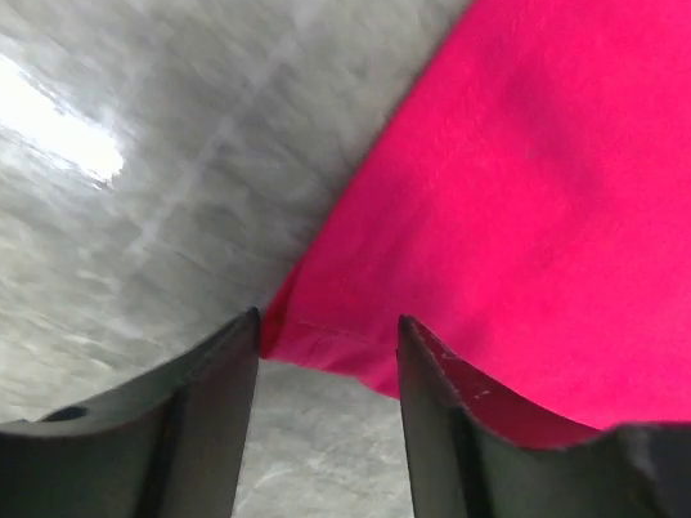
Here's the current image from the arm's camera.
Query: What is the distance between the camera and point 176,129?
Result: 4.8 inches
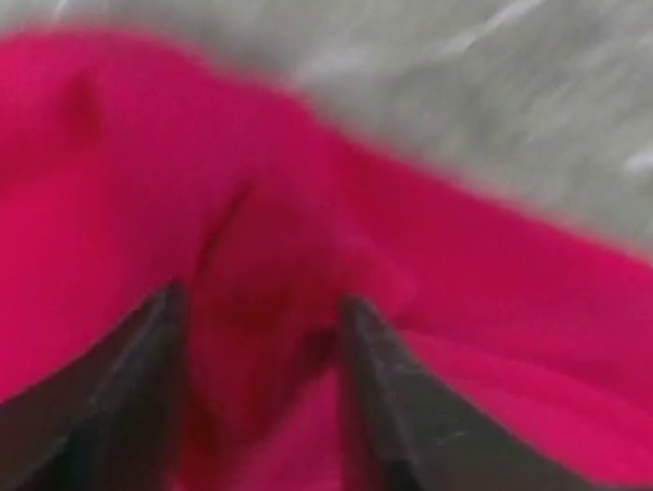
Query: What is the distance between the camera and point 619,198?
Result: 8.2 inches
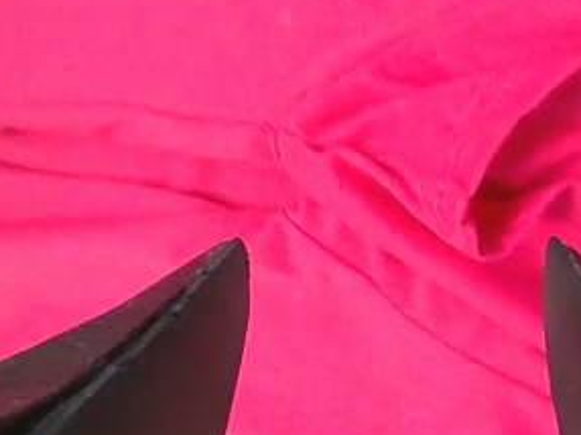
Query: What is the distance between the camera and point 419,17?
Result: 9.0 inches
